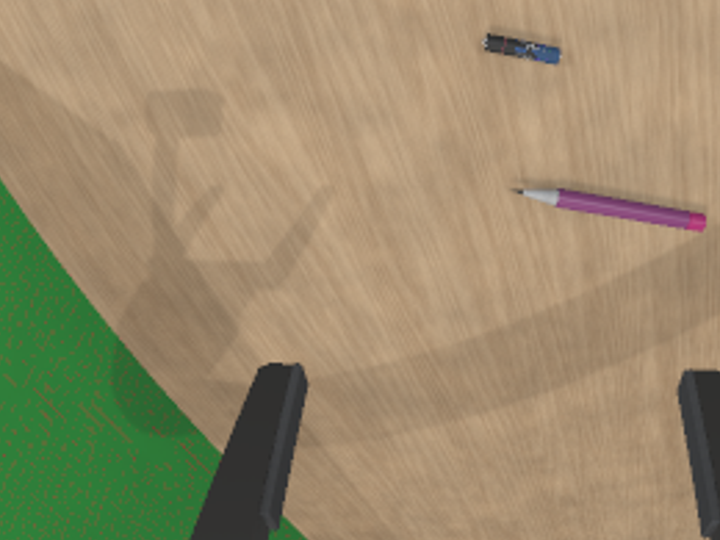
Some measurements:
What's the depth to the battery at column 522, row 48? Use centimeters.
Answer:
36.8 centimeters
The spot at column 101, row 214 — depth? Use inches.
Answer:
21.1 inches
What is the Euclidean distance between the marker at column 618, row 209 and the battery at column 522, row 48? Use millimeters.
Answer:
137 millimeters
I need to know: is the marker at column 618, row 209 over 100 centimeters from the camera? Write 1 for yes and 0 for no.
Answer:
0
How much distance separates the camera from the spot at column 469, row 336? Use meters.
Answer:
0.569 meters
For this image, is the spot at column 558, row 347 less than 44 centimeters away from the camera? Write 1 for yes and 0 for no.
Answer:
0
